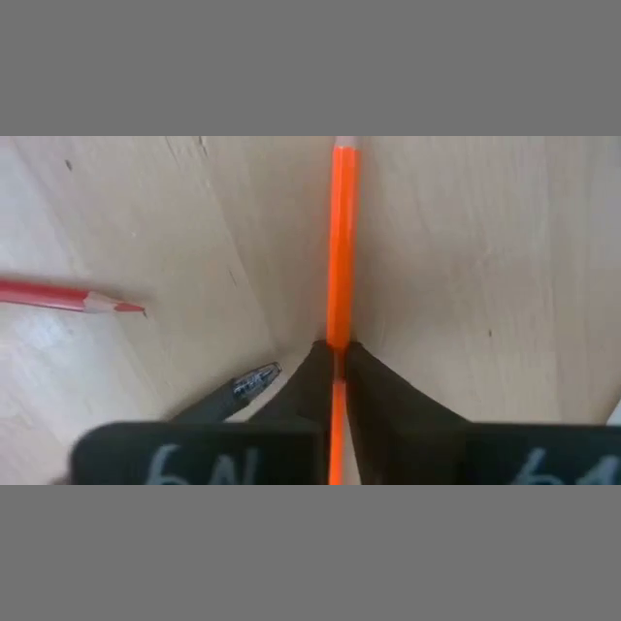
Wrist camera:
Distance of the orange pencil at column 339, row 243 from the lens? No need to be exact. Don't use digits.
eight centimetres
